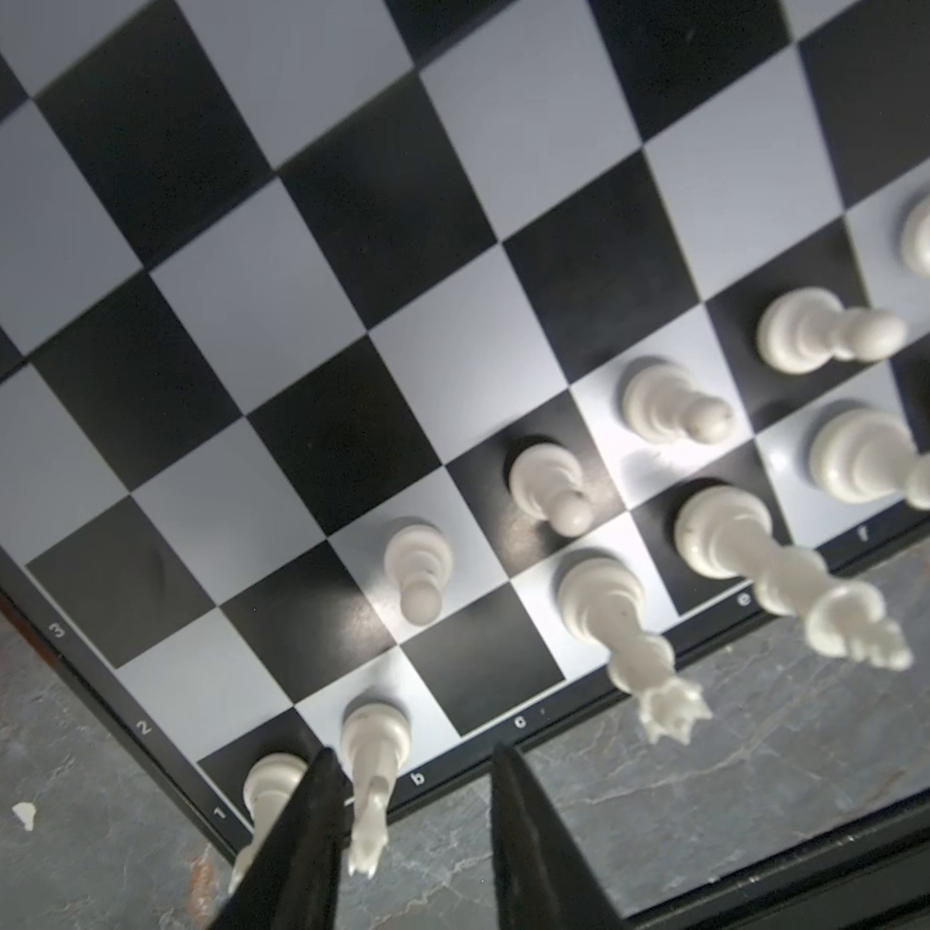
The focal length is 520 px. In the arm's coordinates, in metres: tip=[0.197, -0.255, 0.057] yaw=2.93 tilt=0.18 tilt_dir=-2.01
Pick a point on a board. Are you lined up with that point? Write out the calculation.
Board: at (194, 276)
Going straight down, the gripper lands at: (408, 649)
Error right in the image ≈ -0.043 m
Error up in the image ≈ 0.081 m
Image right, in the arm's axes = (cos(yaw), sin(yaw)) = (cos(2.93), sin(2.93)) = (-0.978, 0.210)
Image up, in the arm's axes = (-sin(yaw), cos(yaw)) = (-0.210, -0.978)
Move = error right × image right + error up × image up = -0.043 × (-0.978, 0.210) + 0.081 × (-0.210, -0.978) = (0.025, -0.088) m
Goal = tip + move = (0.197, -0.255) + (0.025, -0.088) = (0.222, -0.343) m
Distance to move = √(0.025² + (-0.088)²) = 0.091 m
Lined up (within 0.02 m)? 0.091 ≥ 0.02, so no
